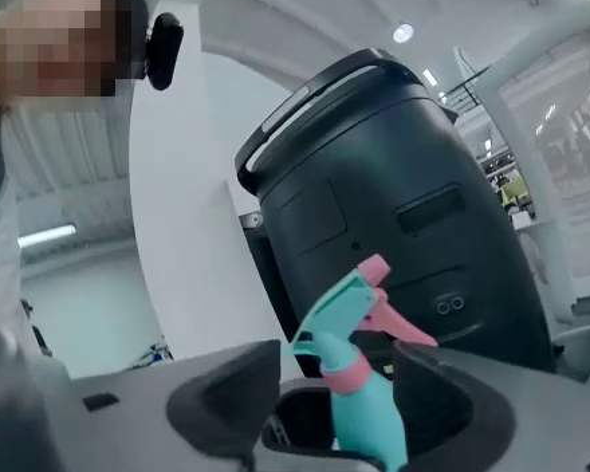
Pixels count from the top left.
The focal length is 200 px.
### Does the spot at pixel (x=224, y=364) sit beyond the 8 cm mark from the camera? (Y/N)
N.

### Does the spot at pixel (x=486, y=347) sit beyond the 10 cm mark from the camera? (Y/N)
Y.

### Does the spot at pixel (x=317, y=199) sit beyond the 80 cm mark from the camera? (Y/N)
N.

